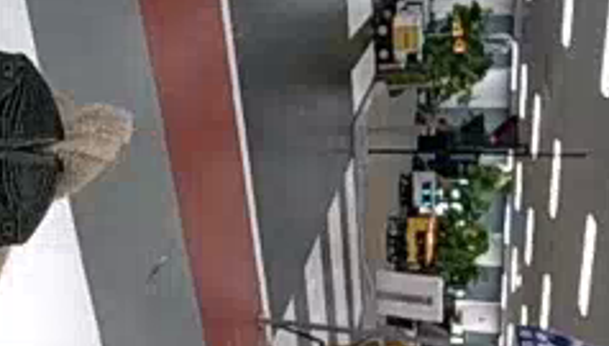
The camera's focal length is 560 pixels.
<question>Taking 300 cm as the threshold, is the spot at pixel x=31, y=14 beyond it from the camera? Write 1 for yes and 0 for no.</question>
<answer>0</answer>
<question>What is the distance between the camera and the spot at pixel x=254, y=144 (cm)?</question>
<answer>353.7 cm</answer>
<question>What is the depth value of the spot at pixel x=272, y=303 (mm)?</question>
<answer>3947 mm</answer>
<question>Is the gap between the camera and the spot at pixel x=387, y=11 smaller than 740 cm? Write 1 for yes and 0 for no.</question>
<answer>0</answer>
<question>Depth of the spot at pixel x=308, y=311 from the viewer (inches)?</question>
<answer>191.8 in</answer>
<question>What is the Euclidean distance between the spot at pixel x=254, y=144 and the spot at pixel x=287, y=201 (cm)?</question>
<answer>86.8 cm</answer>
